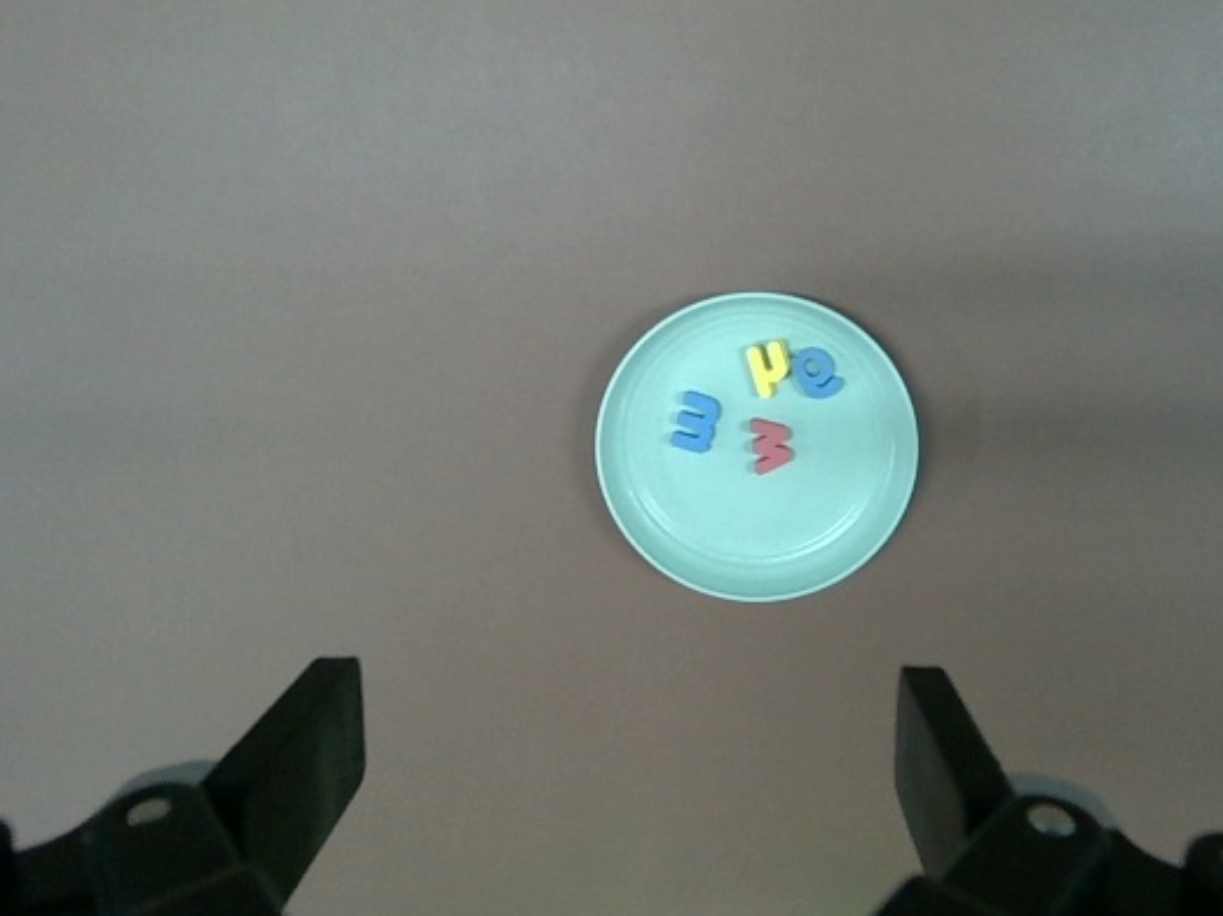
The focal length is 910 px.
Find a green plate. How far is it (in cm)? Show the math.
Position in the image: (753, 511)
Edges: (596, 447), (917, 447)
Size in the image = 917 - 596 = 321 px
True size: about 19.9 cm
Distance = focal length * true size / size in the image = 910 * 19.9 / 321 = 56.4 cm
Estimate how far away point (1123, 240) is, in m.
0.548
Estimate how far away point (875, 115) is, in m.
0.542
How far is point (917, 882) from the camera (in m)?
0.089
